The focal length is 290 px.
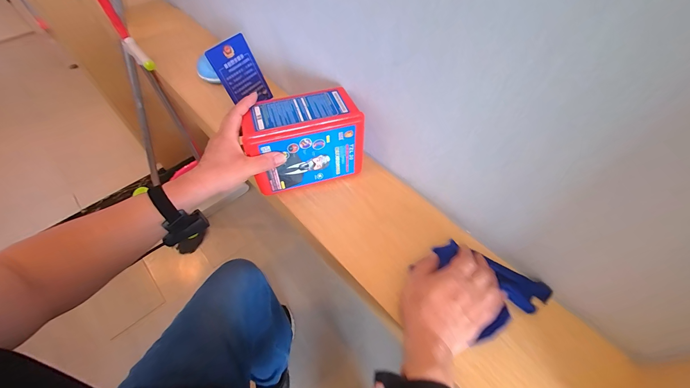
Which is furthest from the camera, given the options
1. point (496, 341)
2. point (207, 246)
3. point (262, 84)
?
point (207, 246)

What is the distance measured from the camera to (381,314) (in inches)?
39.92

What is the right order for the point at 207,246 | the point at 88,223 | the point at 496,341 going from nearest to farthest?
the point at 88,223 → the point at 496,341 → the point at 207,246

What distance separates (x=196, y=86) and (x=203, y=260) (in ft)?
2.394

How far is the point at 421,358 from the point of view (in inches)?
12.93

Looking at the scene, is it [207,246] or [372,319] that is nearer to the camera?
[372,319]

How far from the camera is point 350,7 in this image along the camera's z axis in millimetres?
1207

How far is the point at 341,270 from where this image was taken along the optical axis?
1.103m

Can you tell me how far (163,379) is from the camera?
0.507m

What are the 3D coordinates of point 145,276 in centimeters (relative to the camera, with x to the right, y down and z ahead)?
(-78.4, 32.3, 115.6)

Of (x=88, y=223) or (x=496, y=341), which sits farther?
(x=496, y=341)

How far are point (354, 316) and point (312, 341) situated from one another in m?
0.174

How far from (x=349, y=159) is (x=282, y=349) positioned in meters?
0.653

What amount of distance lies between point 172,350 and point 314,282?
0.610 metres

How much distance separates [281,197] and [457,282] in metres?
0.321

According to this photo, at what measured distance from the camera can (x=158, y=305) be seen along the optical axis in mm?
1120

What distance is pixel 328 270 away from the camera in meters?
1.123

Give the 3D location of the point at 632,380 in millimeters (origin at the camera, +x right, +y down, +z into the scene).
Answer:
(367, 238, 375)

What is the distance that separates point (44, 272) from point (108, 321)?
0.921 meters

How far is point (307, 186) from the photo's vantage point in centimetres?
54.9

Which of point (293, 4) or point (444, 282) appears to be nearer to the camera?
point (444, 282)

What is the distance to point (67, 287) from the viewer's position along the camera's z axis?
36.5 cm

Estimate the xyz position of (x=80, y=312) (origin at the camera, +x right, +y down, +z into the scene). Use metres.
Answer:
(-0.919, 0.412, 1.022)
